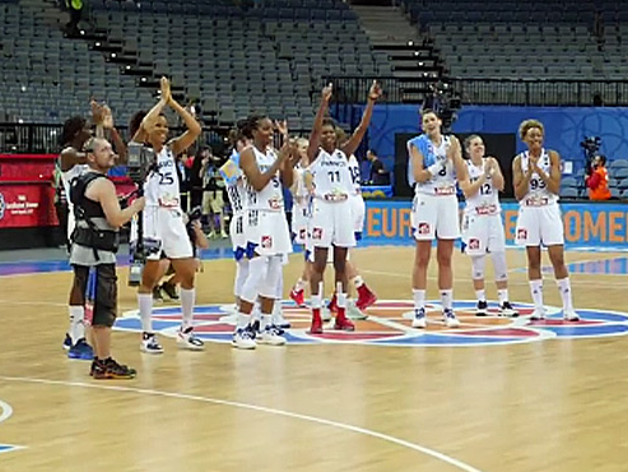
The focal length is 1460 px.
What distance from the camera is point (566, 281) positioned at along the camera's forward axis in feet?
48.9

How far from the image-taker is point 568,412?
9467mm

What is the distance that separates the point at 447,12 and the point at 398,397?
34.0 meters

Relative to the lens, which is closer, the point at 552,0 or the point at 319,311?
the point at 319,311

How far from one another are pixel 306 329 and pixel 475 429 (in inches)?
218

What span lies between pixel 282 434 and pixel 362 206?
633 cm

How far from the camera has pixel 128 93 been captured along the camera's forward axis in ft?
117

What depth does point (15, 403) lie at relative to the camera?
32.7ft

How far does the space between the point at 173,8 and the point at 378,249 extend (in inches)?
648

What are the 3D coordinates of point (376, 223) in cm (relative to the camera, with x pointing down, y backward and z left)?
(-25, -3038, -130)

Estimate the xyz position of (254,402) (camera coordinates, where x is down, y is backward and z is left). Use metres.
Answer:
(1.13, -9.95, 0.41)

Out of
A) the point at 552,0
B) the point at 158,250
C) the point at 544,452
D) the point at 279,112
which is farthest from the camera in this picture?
the point at 552,0

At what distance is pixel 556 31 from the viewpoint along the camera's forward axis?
41311 mm

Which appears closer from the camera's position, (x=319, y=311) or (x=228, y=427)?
(x=228, y=427)

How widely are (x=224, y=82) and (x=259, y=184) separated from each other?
2538 centimetres

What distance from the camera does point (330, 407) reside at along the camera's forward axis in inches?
383

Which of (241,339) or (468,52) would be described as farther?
(468,52)

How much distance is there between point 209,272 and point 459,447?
1393 cm

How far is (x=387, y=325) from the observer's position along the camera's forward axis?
1461 centimetres

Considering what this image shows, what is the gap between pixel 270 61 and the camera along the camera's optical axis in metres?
39.4

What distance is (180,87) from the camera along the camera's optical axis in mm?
37535

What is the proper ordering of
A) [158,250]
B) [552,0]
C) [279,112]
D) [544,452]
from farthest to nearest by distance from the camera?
[552,0]
[279,112]
[158,250]
[544,452]

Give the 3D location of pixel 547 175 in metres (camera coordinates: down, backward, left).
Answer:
(-0.61, -14.72, -2.37)
